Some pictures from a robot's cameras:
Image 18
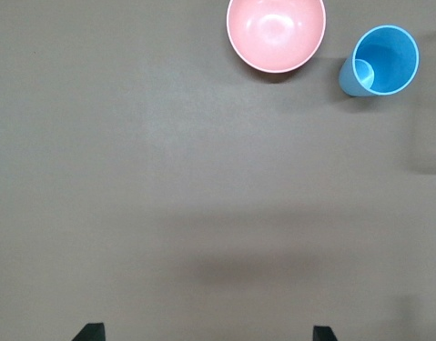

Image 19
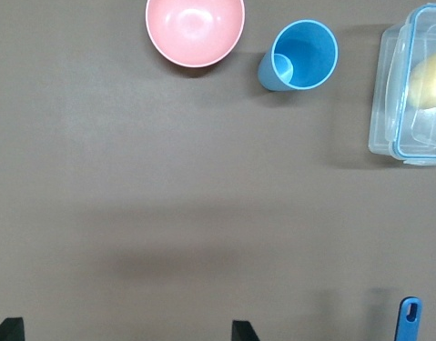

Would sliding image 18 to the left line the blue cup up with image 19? yes
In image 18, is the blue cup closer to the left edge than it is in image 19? no
